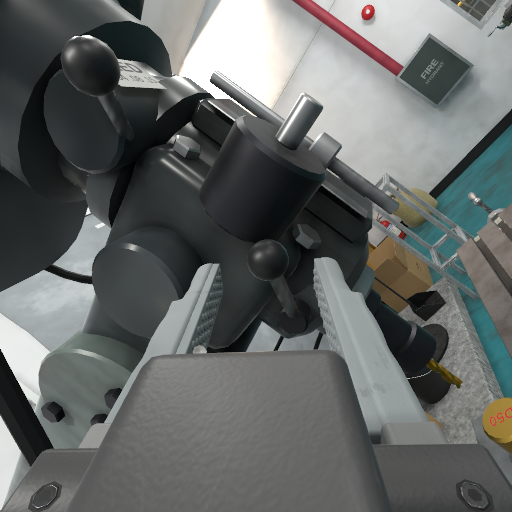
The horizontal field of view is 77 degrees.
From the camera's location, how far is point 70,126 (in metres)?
0.235

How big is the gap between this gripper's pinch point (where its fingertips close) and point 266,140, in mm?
80

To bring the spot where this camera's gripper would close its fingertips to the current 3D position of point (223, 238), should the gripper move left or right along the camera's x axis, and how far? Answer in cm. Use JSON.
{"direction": "left", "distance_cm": 3.1}

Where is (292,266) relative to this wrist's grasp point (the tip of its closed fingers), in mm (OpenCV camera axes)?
(23, -2, 88)

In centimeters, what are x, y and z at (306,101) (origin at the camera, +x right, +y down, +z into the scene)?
(2.9, -8.8, 18.4)

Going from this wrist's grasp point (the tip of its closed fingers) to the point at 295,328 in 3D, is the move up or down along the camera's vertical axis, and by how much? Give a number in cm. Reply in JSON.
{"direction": "down", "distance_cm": 4.9}

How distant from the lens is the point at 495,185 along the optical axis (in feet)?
11.045

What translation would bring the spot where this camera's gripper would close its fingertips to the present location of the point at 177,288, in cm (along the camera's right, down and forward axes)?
(-6.3, 1.3, 6.6)

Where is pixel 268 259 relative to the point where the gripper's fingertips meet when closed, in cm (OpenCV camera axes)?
(0.1, -0.8, 1.2)

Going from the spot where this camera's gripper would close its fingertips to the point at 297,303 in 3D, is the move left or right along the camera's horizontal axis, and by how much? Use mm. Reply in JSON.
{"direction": "right", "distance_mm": 28}

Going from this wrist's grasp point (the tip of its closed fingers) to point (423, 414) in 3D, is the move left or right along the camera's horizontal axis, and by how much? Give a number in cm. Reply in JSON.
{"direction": "right", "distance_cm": 3.2}

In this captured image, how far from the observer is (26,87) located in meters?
0.241

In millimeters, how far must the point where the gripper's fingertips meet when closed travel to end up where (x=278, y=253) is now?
19

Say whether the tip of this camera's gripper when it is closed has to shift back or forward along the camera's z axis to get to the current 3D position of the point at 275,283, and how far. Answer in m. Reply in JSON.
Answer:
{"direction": "forward", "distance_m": 0.039}

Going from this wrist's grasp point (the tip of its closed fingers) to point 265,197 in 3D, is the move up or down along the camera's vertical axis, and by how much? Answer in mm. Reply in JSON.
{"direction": "up", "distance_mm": 45}

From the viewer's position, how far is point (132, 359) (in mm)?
332

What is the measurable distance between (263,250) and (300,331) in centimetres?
10.8

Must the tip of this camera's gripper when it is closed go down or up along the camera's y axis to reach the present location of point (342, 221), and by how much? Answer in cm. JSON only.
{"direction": "up", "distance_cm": 3.9}
